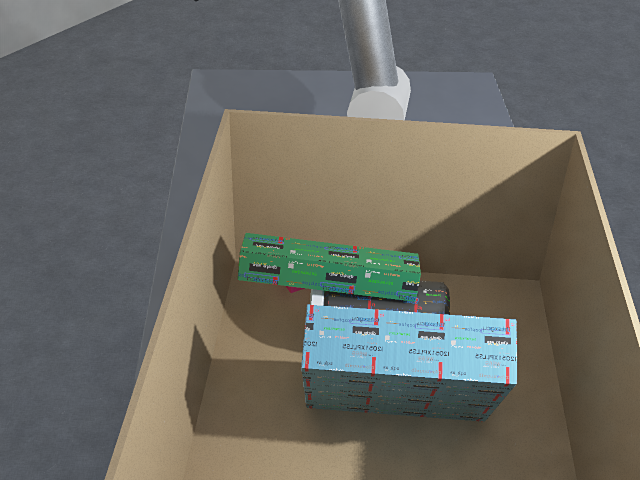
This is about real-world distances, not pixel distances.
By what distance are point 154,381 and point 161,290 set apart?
1.248 feet

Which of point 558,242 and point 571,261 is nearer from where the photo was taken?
point 571,261

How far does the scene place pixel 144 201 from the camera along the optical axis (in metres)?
2.522

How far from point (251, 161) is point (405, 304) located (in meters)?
0.250

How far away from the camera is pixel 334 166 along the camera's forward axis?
1003 millimetres

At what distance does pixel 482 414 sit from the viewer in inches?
34.42

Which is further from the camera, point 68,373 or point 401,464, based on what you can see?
point 68,373

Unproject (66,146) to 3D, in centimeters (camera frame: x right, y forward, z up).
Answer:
(-81.1, 274.2, 29.9)

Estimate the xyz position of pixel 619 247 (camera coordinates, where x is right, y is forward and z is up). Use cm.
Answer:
(84.4, 241.3, -2.1)

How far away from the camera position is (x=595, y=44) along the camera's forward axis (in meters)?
3.432

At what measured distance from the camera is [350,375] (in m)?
0.769

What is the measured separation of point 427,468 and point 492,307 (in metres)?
0.259

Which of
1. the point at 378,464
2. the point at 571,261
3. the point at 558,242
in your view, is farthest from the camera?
the point at 558,242

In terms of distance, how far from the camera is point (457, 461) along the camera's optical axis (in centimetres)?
86.5

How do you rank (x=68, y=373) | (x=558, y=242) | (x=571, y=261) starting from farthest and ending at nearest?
1. (x=68, y=373)
2. (x=558, y=242)
3. (x=571, y=261)

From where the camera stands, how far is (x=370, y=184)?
101.5cm

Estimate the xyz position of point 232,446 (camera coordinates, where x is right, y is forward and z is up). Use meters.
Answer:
(-0.089, 0.872, -0.210)

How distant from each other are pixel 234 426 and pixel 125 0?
306.3cm

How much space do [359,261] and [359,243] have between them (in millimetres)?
161

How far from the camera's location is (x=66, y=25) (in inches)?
133.93

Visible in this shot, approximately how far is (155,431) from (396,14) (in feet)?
10.301

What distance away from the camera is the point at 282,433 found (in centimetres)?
88.7
